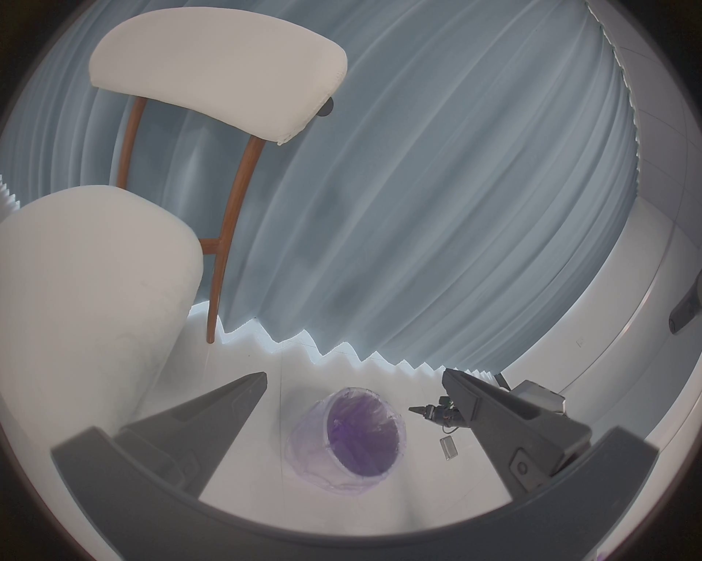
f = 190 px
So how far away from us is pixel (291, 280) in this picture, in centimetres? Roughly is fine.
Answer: 55 centimetres
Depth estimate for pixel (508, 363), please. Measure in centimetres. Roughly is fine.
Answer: 150 centimetres
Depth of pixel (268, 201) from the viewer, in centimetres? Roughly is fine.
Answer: 36 centimetres
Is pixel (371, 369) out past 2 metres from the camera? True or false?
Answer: false
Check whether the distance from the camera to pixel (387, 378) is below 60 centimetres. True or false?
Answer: false
